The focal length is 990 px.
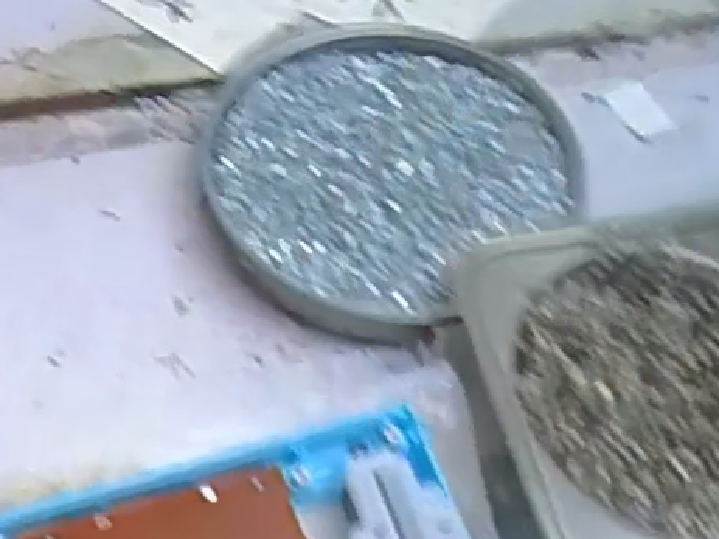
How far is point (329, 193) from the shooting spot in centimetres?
37.2

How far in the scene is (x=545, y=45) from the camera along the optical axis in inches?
17.35

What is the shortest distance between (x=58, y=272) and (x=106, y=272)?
0.017m

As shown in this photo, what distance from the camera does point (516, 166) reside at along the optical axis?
1.238ft

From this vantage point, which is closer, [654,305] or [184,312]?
[654,305]

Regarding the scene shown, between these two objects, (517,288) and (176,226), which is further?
(176,226)

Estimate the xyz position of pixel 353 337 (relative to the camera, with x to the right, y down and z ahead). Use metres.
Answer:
(-0.002, 0.024, 0.342)

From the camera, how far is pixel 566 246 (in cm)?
32.1

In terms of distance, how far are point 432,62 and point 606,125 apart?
3.08 inches

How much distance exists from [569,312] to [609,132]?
5.36 inches

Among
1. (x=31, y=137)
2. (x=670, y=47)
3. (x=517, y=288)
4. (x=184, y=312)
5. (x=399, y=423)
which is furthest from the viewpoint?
(x=670, y=47)

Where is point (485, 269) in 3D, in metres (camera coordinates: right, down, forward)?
(0.040, 0.000, 0.317)

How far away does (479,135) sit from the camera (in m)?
0.387

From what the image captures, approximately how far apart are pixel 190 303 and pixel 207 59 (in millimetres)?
111

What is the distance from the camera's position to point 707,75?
441 millimetres

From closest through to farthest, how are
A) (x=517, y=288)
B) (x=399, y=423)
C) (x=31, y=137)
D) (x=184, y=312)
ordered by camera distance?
1. (x=399, y=423)
2. (x=517, y=288)
3. (x=184, y=312)
4. (x=31, y=137)

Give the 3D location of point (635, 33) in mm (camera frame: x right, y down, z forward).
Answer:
(123, -106, 449)

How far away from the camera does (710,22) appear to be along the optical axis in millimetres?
460

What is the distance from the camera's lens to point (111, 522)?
0.847 ft

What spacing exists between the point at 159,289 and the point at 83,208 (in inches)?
1.81

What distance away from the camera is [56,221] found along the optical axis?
0.363 meters

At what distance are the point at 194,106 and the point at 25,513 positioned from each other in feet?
0.641

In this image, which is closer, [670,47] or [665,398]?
[665,398]
